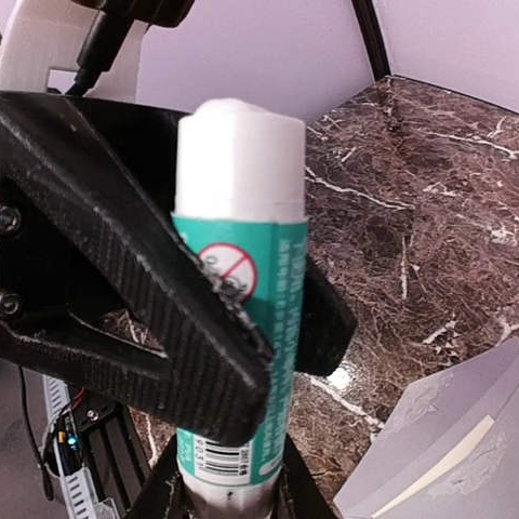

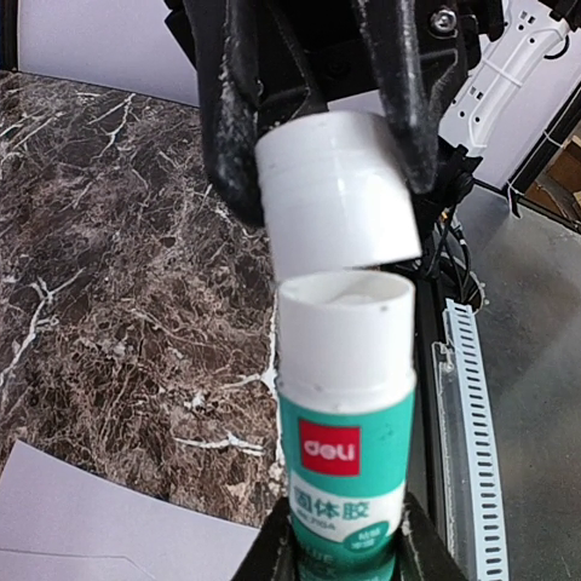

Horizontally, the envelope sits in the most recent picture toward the left.
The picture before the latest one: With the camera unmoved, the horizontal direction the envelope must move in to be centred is left.
